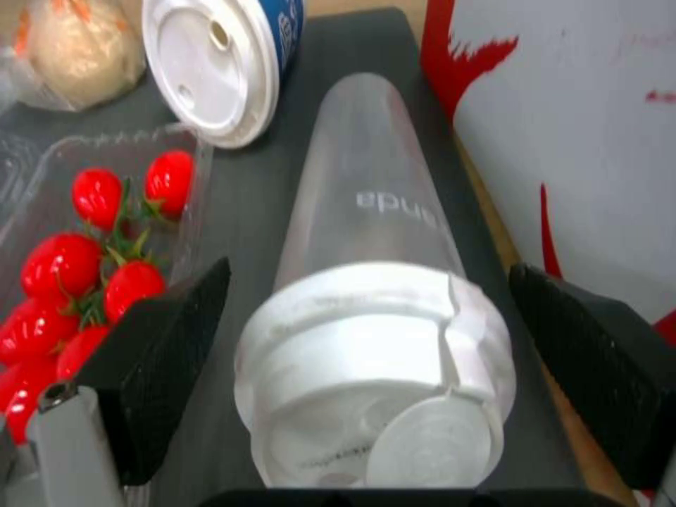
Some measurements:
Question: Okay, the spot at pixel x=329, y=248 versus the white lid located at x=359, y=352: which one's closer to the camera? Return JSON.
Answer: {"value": "white lid located at x=359, y=352"}

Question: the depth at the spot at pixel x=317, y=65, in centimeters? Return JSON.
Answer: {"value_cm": 31}

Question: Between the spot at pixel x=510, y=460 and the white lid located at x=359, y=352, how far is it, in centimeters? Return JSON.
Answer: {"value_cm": 11}

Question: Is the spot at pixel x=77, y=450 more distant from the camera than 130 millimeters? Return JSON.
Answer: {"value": false}

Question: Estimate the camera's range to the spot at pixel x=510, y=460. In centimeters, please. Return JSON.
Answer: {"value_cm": 15}

